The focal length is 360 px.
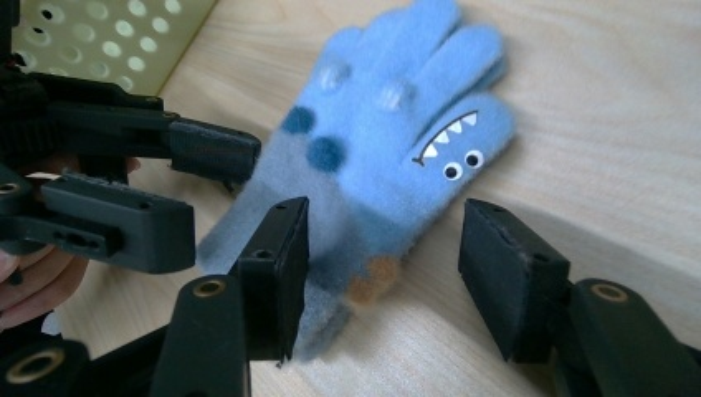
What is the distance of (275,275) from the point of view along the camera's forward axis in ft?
0.220

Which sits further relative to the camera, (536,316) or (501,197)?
(501,197)

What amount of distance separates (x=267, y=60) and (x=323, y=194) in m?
0.110

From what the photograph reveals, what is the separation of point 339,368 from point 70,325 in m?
0.204

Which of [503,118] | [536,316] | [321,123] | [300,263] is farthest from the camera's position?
[321,123]

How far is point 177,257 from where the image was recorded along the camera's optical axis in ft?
0.366

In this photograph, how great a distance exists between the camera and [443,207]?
0.117 meters

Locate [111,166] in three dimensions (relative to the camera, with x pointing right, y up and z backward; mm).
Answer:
(-112, 15, -168)

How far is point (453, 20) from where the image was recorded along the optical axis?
0.129 m

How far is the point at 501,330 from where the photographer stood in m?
0.074

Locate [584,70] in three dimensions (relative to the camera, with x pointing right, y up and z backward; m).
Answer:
(0.073, 0.040, -0.111)

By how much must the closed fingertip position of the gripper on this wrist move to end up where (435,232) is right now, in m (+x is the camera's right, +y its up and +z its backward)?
(0.020, -0.005, -0.008)

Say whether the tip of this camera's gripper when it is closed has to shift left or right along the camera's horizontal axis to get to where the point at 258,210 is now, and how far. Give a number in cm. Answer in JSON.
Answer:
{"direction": "left", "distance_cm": 4.0}

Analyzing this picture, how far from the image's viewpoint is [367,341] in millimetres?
121

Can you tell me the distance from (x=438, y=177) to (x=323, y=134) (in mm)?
47

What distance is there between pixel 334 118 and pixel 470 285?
77 millimetres

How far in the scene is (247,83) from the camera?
7.98 inches

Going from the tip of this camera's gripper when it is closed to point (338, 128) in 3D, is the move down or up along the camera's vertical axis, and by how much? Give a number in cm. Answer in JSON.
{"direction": "up", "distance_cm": 3.3}

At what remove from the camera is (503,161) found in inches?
4.55

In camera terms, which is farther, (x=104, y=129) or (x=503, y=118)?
(x=104, y=129)

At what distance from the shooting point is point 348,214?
122mm

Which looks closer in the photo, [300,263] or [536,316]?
[536,316]

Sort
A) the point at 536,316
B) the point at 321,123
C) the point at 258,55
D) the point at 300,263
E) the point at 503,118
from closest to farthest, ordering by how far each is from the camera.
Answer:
the point at 536,316 → the point at 300,263 → the point at 503,118 → the point at 321,123 → the point at 258,55

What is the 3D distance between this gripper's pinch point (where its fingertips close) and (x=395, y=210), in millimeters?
7

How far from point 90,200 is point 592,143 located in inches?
5.67

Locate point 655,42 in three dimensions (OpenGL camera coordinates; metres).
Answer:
(0.088, 0.045, -0.103)

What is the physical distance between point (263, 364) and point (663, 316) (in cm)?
12.7
